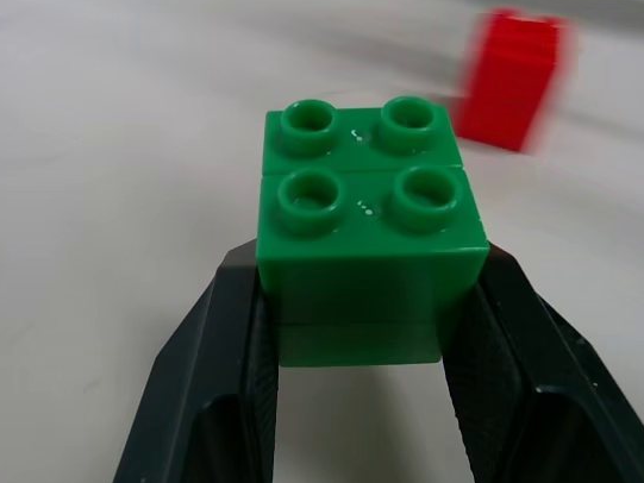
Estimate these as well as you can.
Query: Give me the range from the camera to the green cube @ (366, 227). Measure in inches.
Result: 2.8 in
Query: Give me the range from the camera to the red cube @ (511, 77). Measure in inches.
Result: 6.5 in
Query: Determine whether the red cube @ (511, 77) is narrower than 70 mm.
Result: yes
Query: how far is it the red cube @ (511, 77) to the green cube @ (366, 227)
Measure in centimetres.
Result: 12.6 cm
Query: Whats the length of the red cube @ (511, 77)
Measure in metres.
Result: 0.049 m
